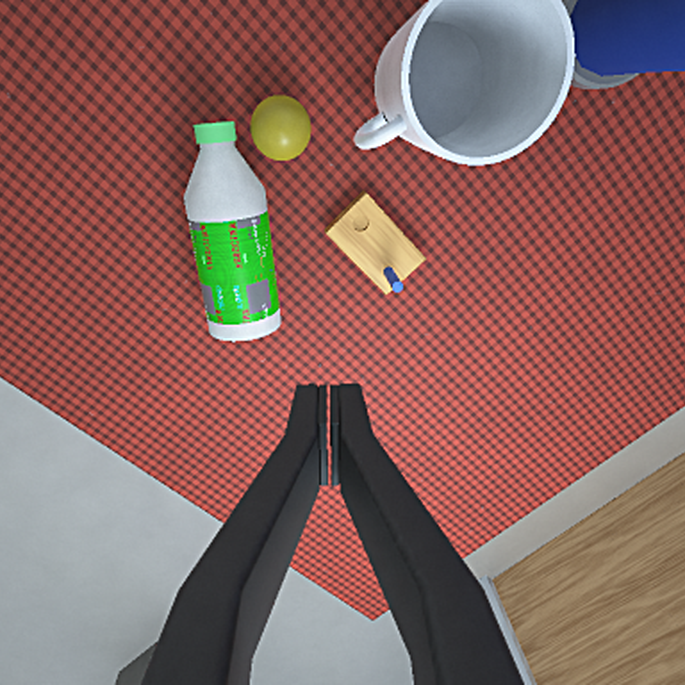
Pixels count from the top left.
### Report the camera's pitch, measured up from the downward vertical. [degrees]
26

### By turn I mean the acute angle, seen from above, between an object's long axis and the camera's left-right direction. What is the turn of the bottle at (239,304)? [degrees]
87

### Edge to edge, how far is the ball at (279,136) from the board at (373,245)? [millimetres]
61

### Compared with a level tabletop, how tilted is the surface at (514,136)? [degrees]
88

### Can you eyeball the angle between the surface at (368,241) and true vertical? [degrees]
90

